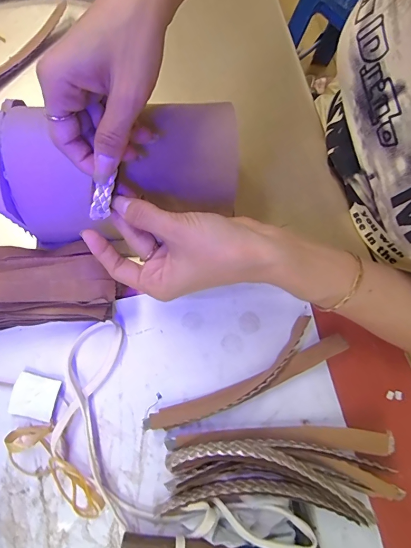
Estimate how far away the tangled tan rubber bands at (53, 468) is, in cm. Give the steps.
Endpoints: (22, 426), (88, 518)
Physical span ≈ 9.7 cm
Span in the image = sqrt((88 - 22)^2 + (518 - 426)^2) = 113 px
Focal length ≈ 350 px
Depth = focal length * physical span / span in the image = 350 * 9.7 / 113 = 30.0 cm
